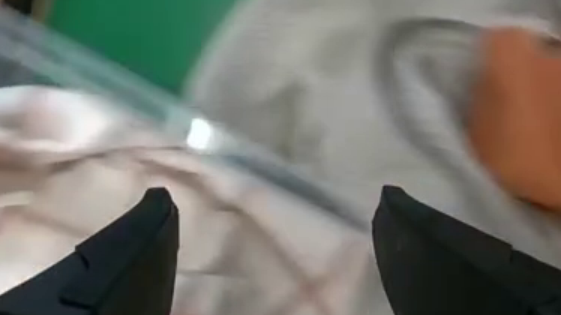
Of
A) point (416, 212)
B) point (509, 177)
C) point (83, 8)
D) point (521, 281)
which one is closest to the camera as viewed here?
point (521, 281)

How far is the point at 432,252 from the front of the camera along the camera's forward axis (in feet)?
0.27

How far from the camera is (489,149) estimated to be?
226 millimetres

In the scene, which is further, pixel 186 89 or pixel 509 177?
pixel 186 89

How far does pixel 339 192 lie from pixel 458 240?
6.14 inches

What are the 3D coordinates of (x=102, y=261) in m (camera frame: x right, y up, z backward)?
(-0.026, -0.015, -0.069)

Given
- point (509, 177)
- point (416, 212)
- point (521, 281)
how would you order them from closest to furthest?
point (521, 281) < point (416, 212) < point (509, 177)

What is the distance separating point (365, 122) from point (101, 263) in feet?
0.59

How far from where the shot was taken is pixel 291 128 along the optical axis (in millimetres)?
283

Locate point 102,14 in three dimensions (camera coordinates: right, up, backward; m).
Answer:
(-0.119, 0.096, -0.309)

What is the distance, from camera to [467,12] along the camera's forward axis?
0.926ft

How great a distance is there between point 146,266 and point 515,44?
204 millimetres

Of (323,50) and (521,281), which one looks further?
(323,50)

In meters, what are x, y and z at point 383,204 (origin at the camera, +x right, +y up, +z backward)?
(0.021, -0.010, -0.104)

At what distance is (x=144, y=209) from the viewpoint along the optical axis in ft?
0.30

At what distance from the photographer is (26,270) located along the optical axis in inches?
7.93

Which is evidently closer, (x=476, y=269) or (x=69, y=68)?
(x=476, y=269)

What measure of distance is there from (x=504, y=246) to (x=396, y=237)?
0.78 inches

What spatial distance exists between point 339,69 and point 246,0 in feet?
0.24

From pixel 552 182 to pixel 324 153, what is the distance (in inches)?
3.88

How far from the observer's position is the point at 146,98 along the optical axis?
12.33 inches

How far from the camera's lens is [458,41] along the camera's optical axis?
0.27m

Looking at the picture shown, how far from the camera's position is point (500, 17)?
27.9cm
